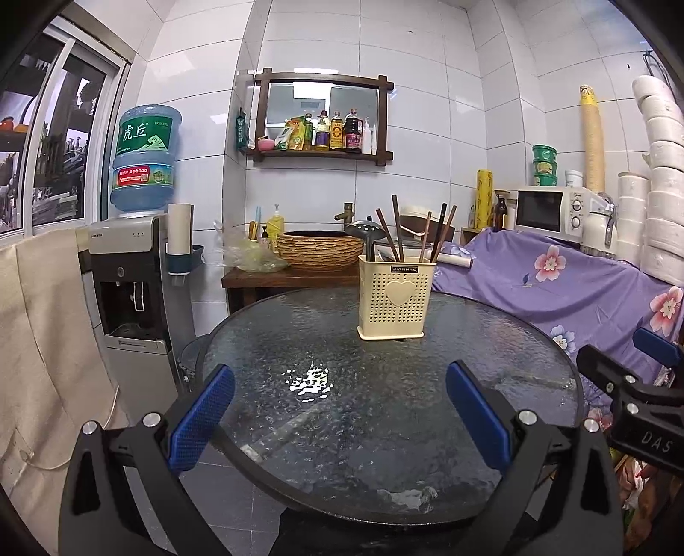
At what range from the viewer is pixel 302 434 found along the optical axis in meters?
0.272

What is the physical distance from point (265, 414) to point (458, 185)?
1.638 m

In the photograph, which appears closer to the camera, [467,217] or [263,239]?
[263,239]

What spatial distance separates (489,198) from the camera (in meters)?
1.289

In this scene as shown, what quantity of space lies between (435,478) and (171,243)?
35.44 inches

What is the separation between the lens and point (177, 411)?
7.4cm

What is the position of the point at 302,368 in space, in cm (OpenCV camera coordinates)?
(-6.5, 13.1, 41.6)

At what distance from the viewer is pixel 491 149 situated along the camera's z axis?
1.351 m

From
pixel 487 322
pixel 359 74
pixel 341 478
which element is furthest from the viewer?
pixel 359 74

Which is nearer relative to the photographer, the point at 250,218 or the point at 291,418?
the point at 291,418

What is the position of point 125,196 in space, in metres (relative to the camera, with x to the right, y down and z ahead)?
(-0.735, -0.313, 0.622)

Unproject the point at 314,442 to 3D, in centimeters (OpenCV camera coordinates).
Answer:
(-3.1, 17.6, 26.1)

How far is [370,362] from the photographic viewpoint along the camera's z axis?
437mm

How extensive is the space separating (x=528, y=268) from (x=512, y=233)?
0.817ft

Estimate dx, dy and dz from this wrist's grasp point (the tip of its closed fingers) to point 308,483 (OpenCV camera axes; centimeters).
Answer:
(-3.2, 15.7, 7.4)

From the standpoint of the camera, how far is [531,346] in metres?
0.467

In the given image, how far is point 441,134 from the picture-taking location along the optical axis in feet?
4.399

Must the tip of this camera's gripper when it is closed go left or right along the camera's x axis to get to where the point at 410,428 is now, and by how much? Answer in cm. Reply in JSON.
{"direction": "right", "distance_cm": 8.6}

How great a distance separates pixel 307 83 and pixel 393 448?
1654 millimetres

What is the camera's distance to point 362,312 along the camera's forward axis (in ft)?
1.666

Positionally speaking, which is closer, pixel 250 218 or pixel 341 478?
pixel 341 478

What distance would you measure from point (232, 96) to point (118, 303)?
3.027 feet

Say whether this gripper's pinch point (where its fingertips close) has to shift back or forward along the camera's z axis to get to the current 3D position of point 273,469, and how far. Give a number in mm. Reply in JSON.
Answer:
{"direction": "forward", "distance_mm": 88}

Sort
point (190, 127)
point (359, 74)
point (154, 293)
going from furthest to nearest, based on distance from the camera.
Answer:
point (359, 74) > point (190, 127) > point (154, 293)

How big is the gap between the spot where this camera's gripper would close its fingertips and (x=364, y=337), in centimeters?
39.4

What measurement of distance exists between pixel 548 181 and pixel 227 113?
1.524 meters

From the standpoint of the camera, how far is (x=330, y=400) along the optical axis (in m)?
0.339
